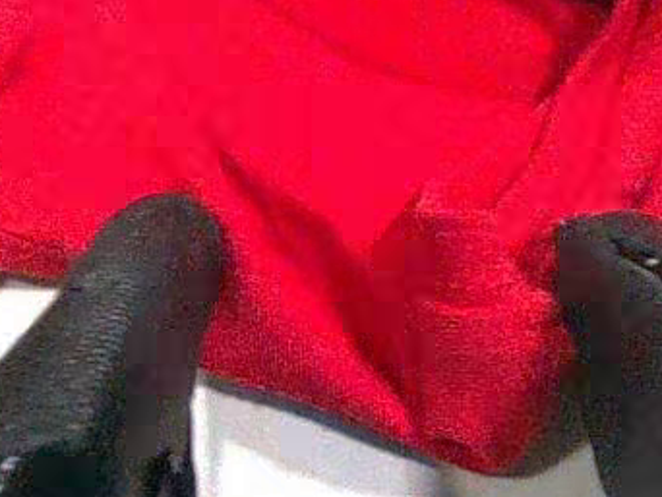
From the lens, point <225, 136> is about 4.7 in away.
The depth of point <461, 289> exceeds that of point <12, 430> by 1.3 in.
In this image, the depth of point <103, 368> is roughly 2.7 in.
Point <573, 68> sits 4.6 in from the camera.
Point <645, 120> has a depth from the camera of 4.3 in.
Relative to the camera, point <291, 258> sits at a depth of 4.3 in.
